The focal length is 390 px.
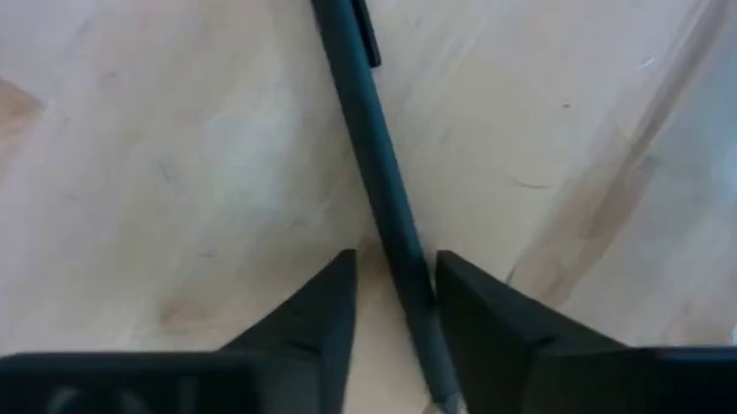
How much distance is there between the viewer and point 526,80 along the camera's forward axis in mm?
92

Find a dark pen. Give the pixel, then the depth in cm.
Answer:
(369, 137), 8.6 cm

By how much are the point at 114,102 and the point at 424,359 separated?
93 millimetres

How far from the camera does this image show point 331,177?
0.09 metres

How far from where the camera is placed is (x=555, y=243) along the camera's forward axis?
0.319ft

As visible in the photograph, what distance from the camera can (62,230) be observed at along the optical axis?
0.280 feet

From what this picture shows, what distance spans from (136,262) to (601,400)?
0.302ft

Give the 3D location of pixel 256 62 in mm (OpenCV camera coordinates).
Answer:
(-25, -32, 85)

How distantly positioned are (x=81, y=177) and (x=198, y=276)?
0.108 feet

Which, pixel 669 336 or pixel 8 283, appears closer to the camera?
pixel 8 283

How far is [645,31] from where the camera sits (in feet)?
0.31

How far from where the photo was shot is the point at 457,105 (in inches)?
3.59

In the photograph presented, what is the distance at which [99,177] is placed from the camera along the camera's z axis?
0.09m

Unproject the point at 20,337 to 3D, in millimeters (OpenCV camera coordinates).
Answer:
(-80, 30, 88)

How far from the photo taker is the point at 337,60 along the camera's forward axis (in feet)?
0.28

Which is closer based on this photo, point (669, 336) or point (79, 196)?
point (79, 196)

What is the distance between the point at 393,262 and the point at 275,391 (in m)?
0.06
